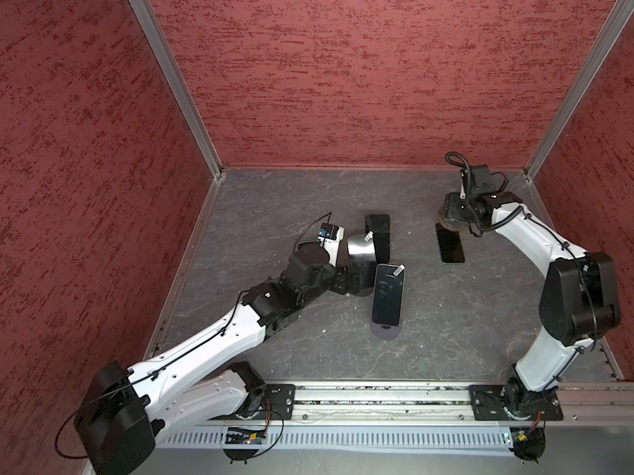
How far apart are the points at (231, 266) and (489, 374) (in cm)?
75.5
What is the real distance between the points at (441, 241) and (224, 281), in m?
0.654
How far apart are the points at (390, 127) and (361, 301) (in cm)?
57.5
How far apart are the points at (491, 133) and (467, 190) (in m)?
0.486
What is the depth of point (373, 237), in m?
0.896
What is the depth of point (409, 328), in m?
0.869
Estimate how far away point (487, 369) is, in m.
0.808
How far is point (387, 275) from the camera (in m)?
0.812
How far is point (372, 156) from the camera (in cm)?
122.2
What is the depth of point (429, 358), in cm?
82.1
